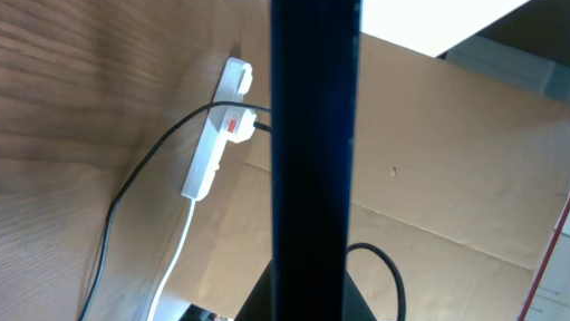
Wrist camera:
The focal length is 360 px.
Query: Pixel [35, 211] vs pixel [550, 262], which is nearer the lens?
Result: Pixel [35, 211], by the look of it.
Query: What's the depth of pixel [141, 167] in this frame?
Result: Its depth is about 36.4 cm.
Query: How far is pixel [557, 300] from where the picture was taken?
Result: Maybe 273.6 cm.
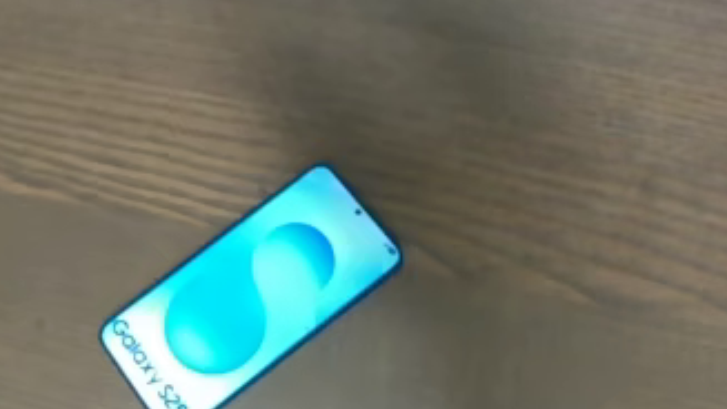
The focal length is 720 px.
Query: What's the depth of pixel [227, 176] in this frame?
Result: Its depth is about 41.6 cm.
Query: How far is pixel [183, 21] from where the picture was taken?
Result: Maybe 44.9 cm.
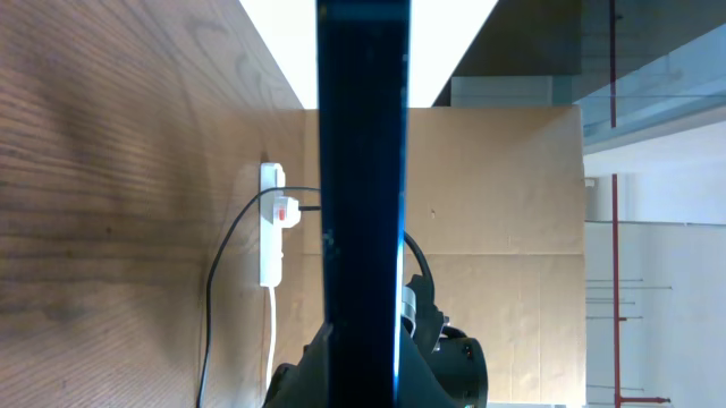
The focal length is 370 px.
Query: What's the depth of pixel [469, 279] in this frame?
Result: Its depth is about 100.3 cm.
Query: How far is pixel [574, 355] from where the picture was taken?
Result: Maybe 98.7 cm.
